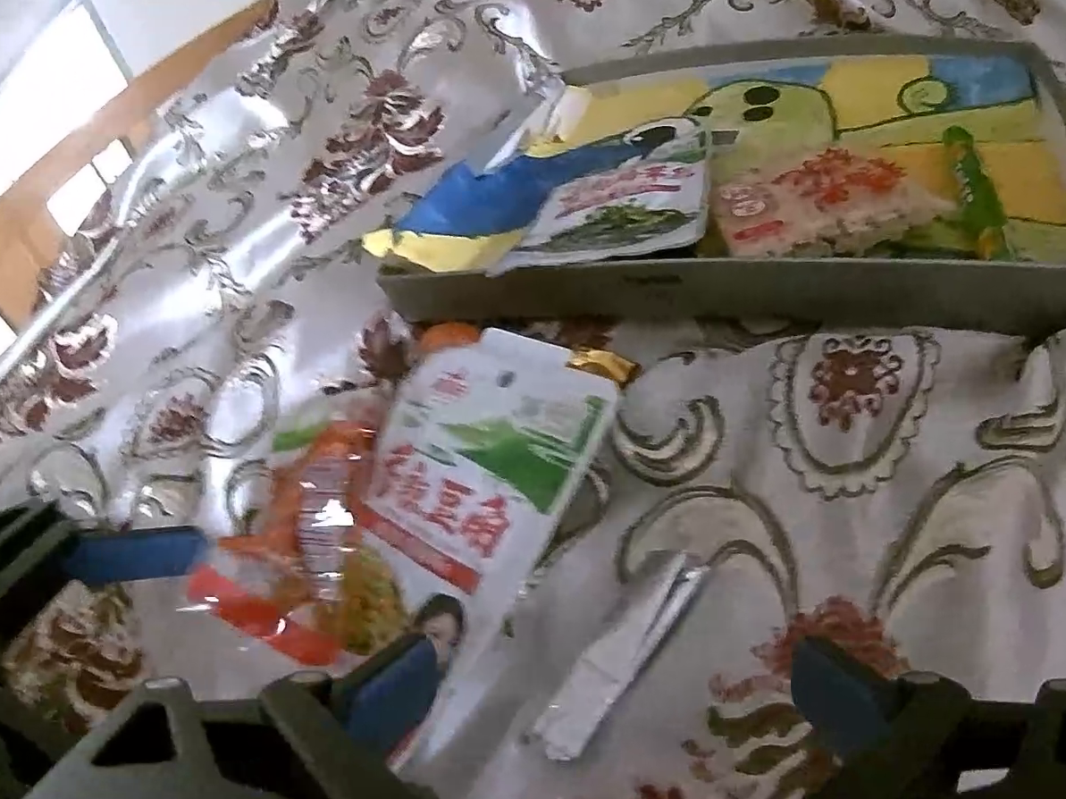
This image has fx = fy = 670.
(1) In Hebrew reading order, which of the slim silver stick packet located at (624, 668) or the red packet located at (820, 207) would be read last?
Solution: the slim silver stick packet
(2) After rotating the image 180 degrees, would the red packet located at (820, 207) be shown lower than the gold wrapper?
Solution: yes
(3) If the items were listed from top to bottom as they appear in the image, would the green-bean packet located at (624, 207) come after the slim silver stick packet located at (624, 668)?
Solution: no
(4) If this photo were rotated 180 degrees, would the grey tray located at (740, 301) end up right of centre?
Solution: no
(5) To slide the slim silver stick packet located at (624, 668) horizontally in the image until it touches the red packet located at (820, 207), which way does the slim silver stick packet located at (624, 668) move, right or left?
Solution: right
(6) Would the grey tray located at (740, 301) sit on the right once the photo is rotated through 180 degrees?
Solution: no
